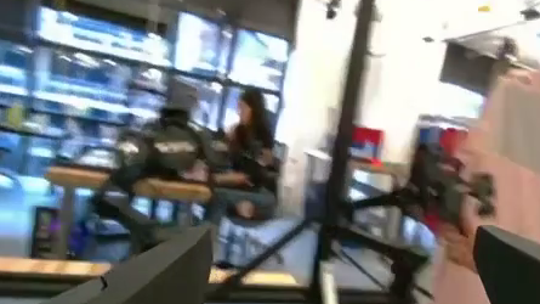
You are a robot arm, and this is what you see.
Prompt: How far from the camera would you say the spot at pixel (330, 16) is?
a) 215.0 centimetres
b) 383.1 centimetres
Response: b

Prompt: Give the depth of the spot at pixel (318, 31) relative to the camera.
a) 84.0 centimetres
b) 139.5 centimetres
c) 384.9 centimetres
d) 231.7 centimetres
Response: c

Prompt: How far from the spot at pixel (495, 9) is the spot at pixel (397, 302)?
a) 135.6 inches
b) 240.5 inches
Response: a

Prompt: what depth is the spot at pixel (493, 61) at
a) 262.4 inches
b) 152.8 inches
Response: b

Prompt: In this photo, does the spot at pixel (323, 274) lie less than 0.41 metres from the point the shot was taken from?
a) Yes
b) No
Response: b

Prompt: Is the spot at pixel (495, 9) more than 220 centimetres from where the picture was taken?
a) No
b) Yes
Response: b

